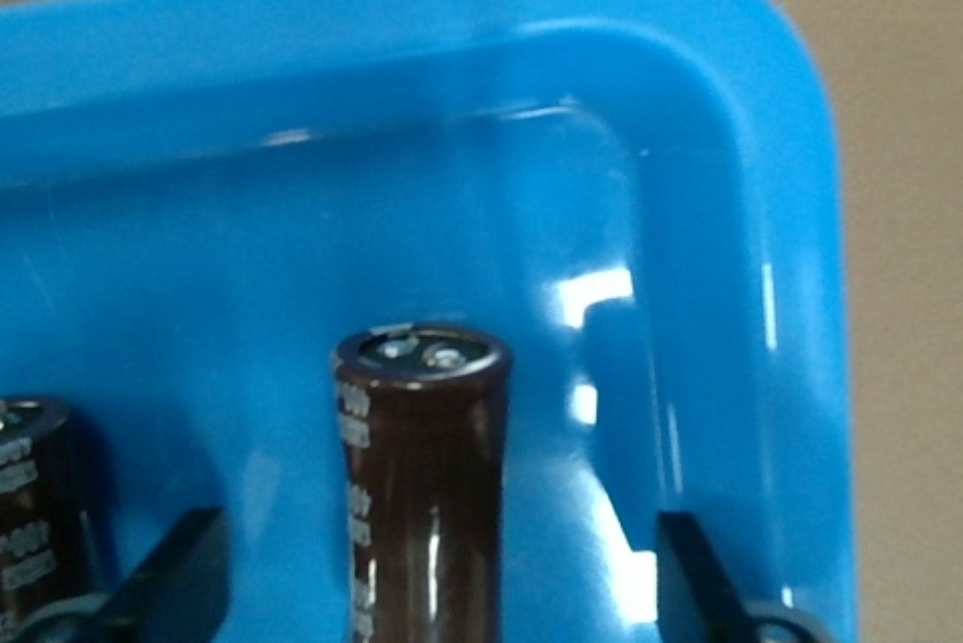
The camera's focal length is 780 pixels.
Can you tell me the distance from the gripper's fingers to the upright electrolytic capacitor at (424, 527)? Report lengths in centimeters. No need to be exact.
Answer:
~5 centimeters.
